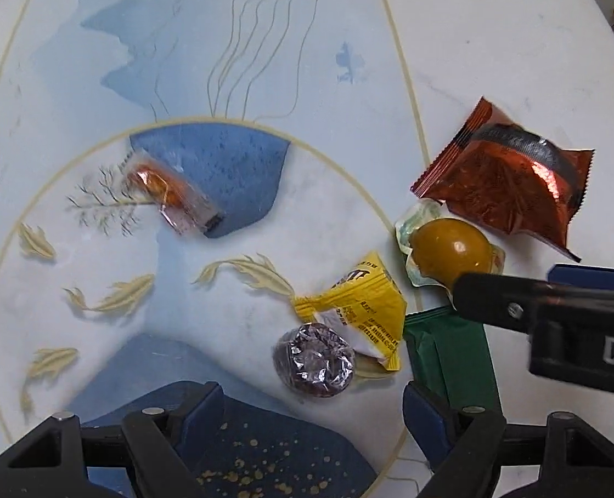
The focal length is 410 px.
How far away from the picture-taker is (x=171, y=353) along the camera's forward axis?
0.639 ft

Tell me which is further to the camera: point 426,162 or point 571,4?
point 571,4

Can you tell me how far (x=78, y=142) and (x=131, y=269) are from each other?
8.9cm

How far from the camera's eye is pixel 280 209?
0.730ft

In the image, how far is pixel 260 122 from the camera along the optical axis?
234mm

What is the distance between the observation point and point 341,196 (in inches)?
9.04

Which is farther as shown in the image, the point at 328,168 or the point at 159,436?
the point at 328,168

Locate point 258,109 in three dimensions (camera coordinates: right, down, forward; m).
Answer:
(-0.029, -0.084, 0.236)

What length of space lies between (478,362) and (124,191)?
21.9 centimetres

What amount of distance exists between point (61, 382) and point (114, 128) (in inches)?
5.82

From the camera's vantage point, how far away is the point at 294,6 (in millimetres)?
264

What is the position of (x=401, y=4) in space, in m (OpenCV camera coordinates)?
(0.074, -0.199, 0.281)

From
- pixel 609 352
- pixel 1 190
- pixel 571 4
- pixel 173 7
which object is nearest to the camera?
pixel 609 352

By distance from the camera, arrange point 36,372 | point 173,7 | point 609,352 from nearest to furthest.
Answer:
point 609,352
point 36,372
point 173,7

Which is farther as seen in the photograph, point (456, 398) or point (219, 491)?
point (456, 398)

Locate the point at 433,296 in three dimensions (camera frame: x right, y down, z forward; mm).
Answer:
(71, 26, 222)

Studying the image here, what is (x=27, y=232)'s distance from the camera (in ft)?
0.65

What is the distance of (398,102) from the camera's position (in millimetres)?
253

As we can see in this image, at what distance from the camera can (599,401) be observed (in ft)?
0.74

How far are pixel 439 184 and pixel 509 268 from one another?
6.9 cm

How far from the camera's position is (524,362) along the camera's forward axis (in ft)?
0.73

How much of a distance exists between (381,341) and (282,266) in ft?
0.21

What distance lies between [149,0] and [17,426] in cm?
29.4
